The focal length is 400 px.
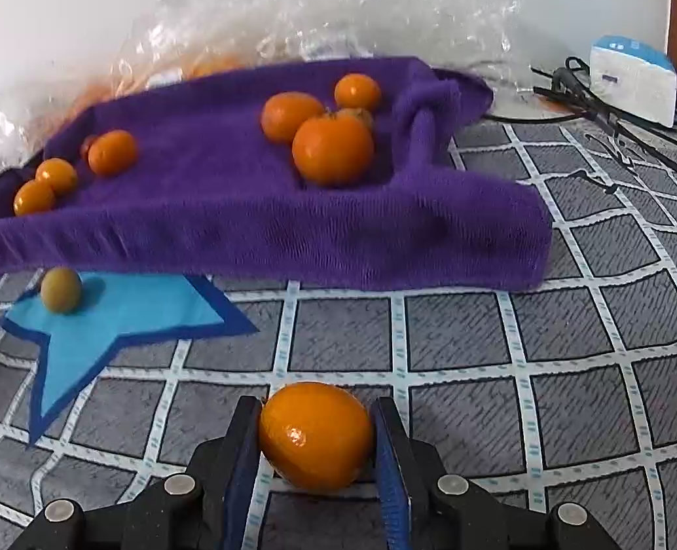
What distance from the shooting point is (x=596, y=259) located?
15.6cm

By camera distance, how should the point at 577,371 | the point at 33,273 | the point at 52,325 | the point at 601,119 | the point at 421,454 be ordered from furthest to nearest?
the point at 601,119
the point at 33,273
the point at 52,325
the point at 577,371
the point at 421,454

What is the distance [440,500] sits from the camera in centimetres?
6.9

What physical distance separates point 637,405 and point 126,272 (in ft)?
0.77

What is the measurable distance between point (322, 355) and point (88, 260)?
0.14 meters

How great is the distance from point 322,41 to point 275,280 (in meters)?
0.26

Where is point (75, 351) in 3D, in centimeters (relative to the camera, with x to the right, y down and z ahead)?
(-12.3, 3.4, 15.7)

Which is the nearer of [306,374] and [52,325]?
[306,374]

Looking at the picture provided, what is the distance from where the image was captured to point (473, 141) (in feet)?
0.79

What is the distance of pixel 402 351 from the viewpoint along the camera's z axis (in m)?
0.14

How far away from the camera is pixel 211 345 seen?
0.15 metres

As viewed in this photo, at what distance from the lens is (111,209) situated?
0.17 metres

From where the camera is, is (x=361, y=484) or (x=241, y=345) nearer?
(x=361, y=484)

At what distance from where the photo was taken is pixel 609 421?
0.347ft

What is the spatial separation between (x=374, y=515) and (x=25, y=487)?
13.3cm

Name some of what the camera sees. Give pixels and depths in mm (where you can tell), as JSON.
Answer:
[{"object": "purple towel", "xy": [203, 228], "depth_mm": 163}, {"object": "yellow-green fruit", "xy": [61, 290], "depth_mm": 167}, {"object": "blue star mat", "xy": [112, 319], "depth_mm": 169}, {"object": "white-blue box", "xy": [632, 80]}]

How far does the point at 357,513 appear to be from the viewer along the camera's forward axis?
100mm

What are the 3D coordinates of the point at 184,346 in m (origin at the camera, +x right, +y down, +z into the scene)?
(-0.062, 0.028, 0.153)
